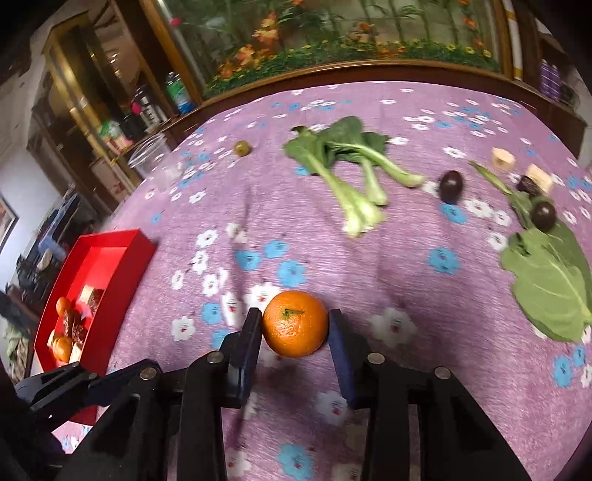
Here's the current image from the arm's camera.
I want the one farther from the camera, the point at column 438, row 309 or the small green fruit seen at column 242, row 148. The small green fruit seen at column 242, row 148
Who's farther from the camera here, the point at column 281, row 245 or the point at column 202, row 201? The point at column 202, row 201
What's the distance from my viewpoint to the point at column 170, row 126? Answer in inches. 44.0 inches
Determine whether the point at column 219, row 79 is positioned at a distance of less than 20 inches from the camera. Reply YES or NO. NO
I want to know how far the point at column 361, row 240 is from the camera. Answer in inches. 6.2 inches
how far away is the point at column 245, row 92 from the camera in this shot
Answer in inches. 39.7 inches
